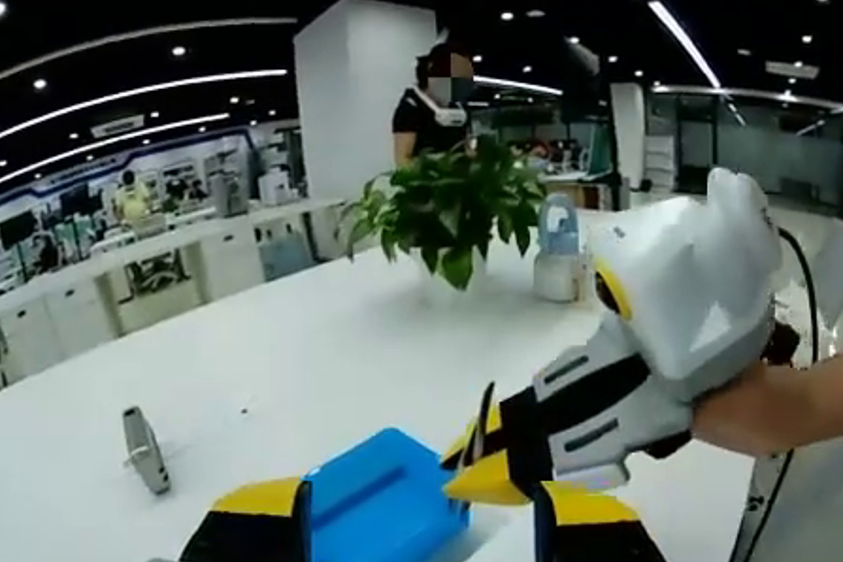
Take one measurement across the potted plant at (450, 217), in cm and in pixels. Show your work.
Actual size ≈ 33.3 cm
Edge pixels: (383, 250), (536, 177)
Size in the image = √((536 − 383)² + (250 − 177)²) = 170 px
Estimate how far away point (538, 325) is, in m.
0.68
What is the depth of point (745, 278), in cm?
10.6
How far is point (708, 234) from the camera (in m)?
0.11
